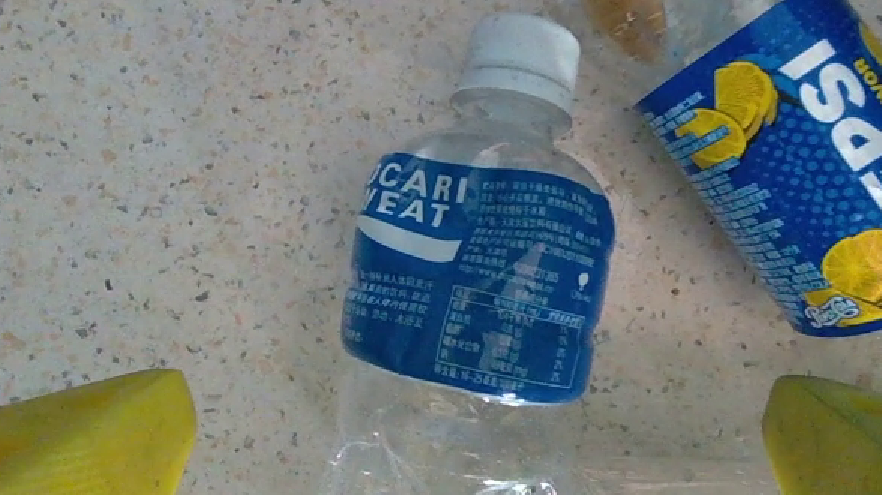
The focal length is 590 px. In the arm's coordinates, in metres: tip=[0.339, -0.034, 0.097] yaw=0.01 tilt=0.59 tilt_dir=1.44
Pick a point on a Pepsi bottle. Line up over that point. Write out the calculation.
Pepsi bottle: at (785, 144)
Spot straight below the gripper: (468, 376)
Error right in the image ~ 0.074 m
Error up in the image ~ 0.048 m
Image right, in the arm's axes = (cos(yaw), sin(yaw)) = (cos(0.01), sin(0.01)) = (1.000, 0.010)
Image up, in the arm's axes = (-sin(yaw), cos(yaw)) = (-0.010, 1.000)
Move = error right * image right + error up * image up = 0.074 * (1.000, 0.010) + 0.048 * (-0.010, 1.000) = (0.074, 0.049) m
Goal = tip + move = (0.339, -0.034) + (0.074, 0.049) = (0.413, 0.015) m
Length of the move = sqrt(0.074**2 + 0.049**2) = 0.089 m
Already lined up (within 0.02 m)? 0.089 >= 0.02, so no
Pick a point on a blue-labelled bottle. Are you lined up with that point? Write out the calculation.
Blue-labelled bottle: at (479, 294)
Spot straight below the gripper: (468, 376)
Error right in the image ~ 0.002 m
Error up in the image ~ 0.015 m
Image right, in the arm's axes = (cos(yaw), sin(yaw)) = (cos(0.01), sin(0.01)) = (1.000, 0.010)
Image up, in the arm's axes = (-sin(yaw), cos(yaw)) = (-0.010, 1.000)
Move = error right * image right + error up * image up = 0.002 * (1.000, 0.010) + 0.015 * (-0.010, 1.000) = (0.002, 0.015) m
Goal = tip + move = (0.339, -0.034) + (0.002, 0.015) = (0.341, -0.019) m
Length of the move = sqrt(0.002**2 + 0.015**2) = 0.015 m
Lined up (within 0.02 m)? 0.015 < 0.02, so yes
